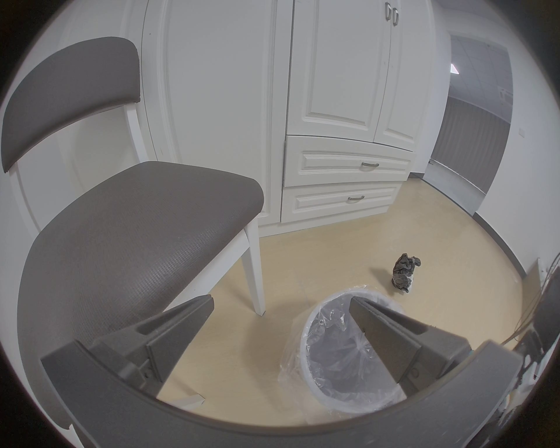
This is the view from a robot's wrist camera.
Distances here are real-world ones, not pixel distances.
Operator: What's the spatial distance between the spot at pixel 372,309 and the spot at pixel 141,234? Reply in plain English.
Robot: Around 17.3 cm.
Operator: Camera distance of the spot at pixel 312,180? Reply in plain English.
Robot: Somewhere near 55.8 cm.
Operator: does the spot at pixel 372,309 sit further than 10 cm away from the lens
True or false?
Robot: False.
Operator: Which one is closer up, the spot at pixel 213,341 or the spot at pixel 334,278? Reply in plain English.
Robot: That's the spot at pixel 213,341.
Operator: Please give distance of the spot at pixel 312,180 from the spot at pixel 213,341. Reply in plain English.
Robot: About 64.4 cm, straight-line.
